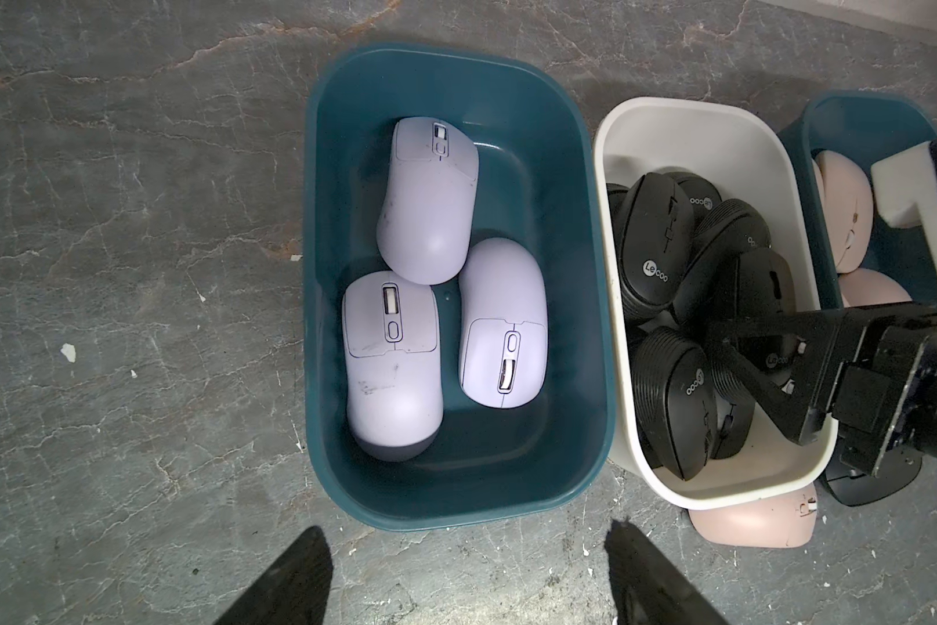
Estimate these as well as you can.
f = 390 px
In camera coordinates, the white bin located at 617,254 has a depth of 250 millimetres.
Before approaching the white bin located at 617,254, the arm must first move 94 millimetres to the right and 17 millimetres up.
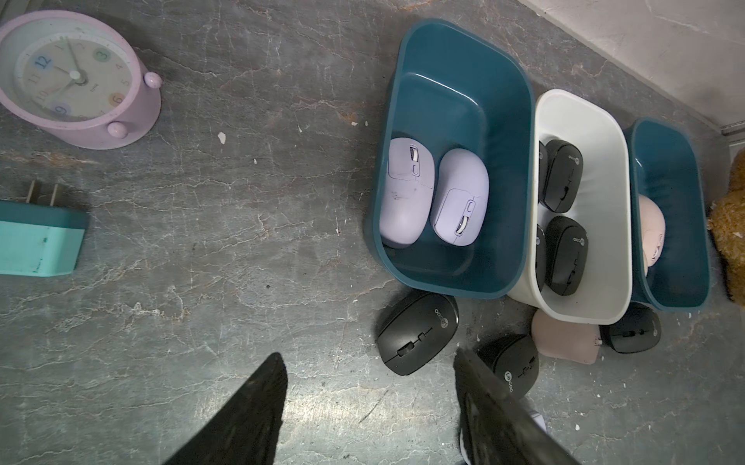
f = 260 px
In camera coordinates, the pink alarm clock located at 72,77 has a depth of 187 millimetres.
Before approaching the pink alarm clock located at 72,77, the arm must first move 216 millimetres to the left and 90 millimetres up.
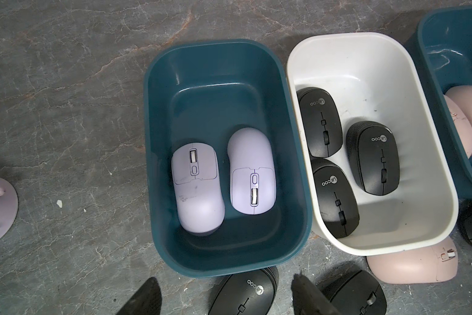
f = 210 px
In camera coordinates, the teal box located at 153,152 has a depth of 226 millimetres.
Before approaching the teal box located at 153,152, the arm must first move 81 millimetres to the left and 7 millimetres up.
